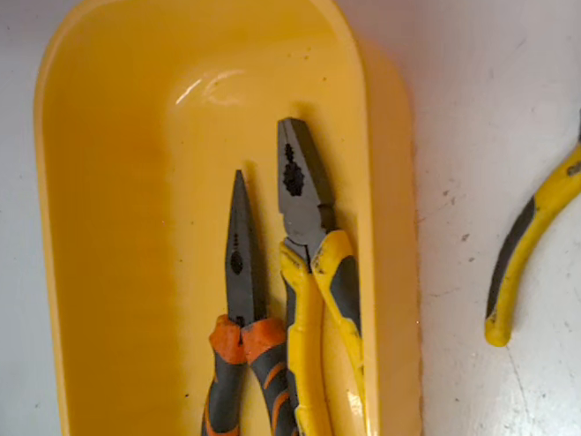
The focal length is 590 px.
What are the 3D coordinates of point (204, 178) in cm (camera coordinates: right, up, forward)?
(-3.9, 1.8, 34.0)

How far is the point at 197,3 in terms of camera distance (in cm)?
28.0

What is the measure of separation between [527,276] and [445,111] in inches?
3.04

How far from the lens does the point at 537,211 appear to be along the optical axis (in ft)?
0.723

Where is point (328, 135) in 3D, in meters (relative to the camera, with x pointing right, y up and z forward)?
(0.021, 0.036, 0.294)

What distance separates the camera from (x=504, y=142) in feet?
0.794

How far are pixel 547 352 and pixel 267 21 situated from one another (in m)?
0.184

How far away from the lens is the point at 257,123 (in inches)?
12.53

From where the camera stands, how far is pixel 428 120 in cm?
26.4

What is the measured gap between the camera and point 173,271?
348mm

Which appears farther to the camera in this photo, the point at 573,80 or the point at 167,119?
the point at 167,119

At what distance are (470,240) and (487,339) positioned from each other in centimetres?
4.2

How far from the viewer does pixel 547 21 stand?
23.0 cm

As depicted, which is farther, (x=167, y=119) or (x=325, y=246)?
(x=167, y=119)

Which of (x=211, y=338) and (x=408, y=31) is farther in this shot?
(x=211, y=338)

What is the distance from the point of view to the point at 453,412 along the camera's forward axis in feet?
0.854

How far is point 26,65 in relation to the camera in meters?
0.425

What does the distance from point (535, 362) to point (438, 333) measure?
0.047m

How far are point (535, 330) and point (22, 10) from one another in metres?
0.349

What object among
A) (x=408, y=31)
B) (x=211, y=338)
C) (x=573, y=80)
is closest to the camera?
(x=573, y=80)

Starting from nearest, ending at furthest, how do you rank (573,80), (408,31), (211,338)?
1. (573,80)
2. (408,31)
3. (211,338)

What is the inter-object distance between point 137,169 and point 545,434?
23.4 cm

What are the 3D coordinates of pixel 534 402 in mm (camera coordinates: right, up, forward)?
(104, -75, 236)
